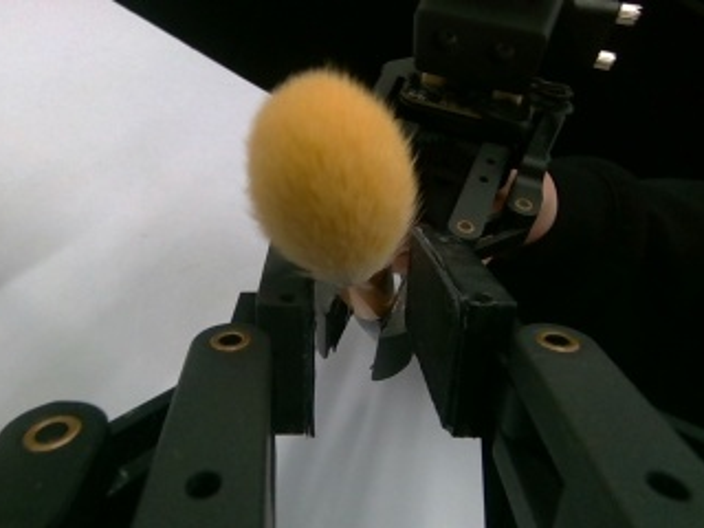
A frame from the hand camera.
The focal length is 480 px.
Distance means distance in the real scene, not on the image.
range pixel <69, 210> to pixel <188, 194> = 0.081 meters
depth order pixel <177, 124> vs pixel <12, 496> - farther = pixel <177, 124>
depth order pixel <69, 210> vs pixel <137, 366> - farther = pixel <69, 210>
depth to pixel <188, 194> = 0.323 meters
sensor-to-pixel <320, 370> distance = 0.266 meters
pixel <170, 139> distance from lens = 0.360 meters
